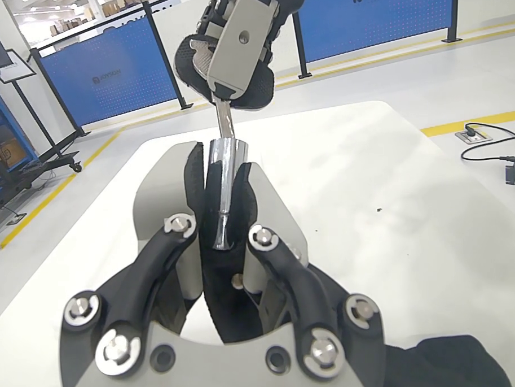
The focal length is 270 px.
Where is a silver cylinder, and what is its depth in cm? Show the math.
Position in the image: (232, 152)
Edges: (217, 249), (230, 138)
Size in pixels = sqrt((230 - 217)**2 + (249 - 138)**2) = 112 px
True size ~ 5.1 cm
Depth = focal length * true size / size in pixels = 270 * 5.1 / 112 = 12.3 cm
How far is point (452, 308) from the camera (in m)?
0.210
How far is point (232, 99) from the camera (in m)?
0.137
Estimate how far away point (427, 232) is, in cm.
28.0
